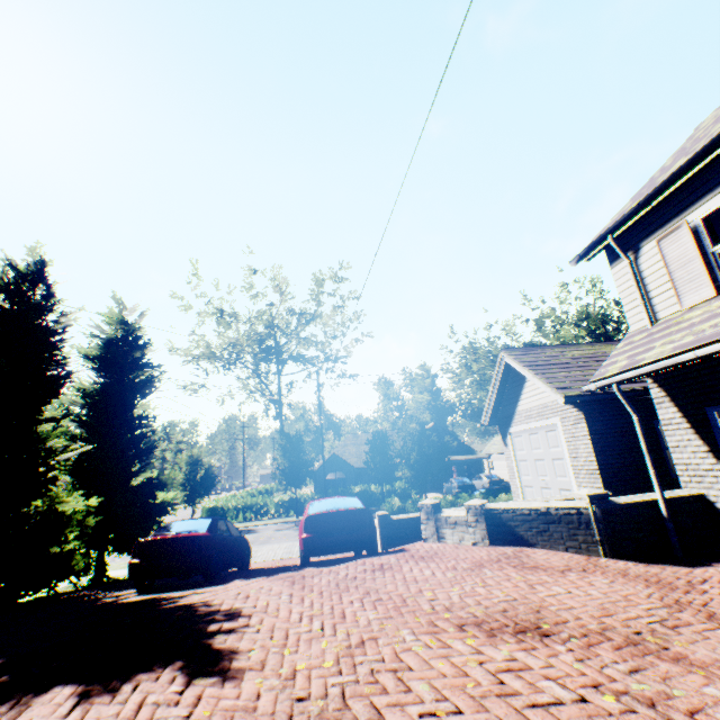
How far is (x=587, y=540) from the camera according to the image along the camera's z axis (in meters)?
6.80

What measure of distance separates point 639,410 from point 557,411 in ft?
6.86

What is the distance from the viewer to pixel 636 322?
831cm

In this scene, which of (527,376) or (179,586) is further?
(527,376)

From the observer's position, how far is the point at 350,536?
845 cm

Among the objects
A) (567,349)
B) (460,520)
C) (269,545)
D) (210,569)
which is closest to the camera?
(460,520)

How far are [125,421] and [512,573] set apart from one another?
1617 centimetres

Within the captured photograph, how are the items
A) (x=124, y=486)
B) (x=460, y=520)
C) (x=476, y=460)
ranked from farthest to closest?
(x=476, y=460)
(x=124, y=486)
(x=460, y=520)

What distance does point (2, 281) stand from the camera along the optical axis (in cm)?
1099

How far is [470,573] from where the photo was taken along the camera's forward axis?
6.07m

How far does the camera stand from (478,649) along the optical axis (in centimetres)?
375

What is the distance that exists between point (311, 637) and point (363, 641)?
0.71m

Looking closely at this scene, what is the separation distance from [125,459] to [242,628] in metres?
13.0

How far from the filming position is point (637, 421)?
23.5ft

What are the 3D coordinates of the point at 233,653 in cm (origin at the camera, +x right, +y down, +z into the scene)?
(-147, 341, 419)

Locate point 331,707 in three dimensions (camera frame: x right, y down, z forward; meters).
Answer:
(-0.24, 2.93, 3.04)

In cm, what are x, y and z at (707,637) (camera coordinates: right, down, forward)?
(367, 293, 381)

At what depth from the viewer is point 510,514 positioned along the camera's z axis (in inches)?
300

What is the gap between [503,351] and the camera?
43.5 feet

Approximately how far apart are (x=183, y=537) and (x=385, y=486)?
25442mm

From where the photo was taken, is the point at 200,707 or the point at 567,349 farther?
the point at 567,349

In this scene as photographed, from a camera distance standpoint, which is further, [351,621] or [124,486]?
[124,486]

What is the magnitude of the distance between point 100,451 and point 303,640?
13754 millimetres
